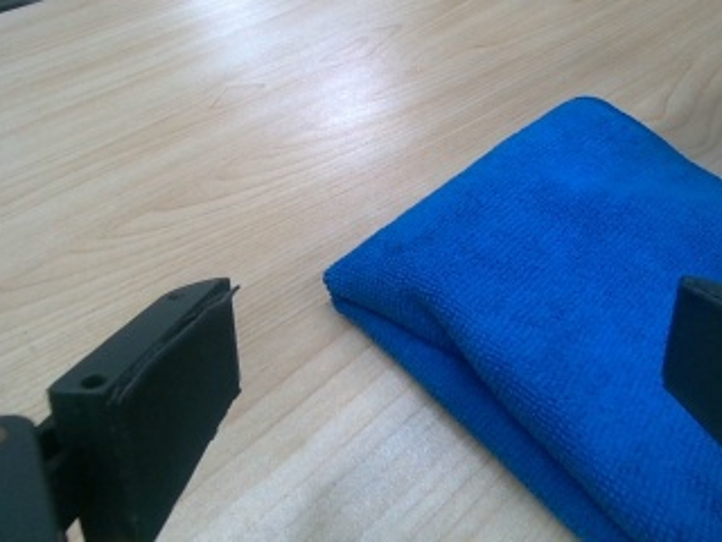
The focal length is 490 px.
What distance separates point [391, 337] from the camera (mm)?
161 millimetres or so.
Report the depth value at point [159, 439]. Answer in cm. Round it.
The camera is 7 centimetres from point [159, 439].
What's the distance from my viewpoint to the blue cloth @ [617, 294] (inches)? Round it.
I'd estimate 6 inches.
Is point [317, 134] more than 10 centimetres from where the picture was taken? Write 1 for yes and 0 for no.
1
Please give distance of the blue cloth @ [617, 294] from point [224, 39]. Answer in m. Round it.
Roughly 0.27 metres in a straight line.
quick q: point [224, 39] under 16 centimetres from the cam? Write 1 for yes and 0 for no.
0
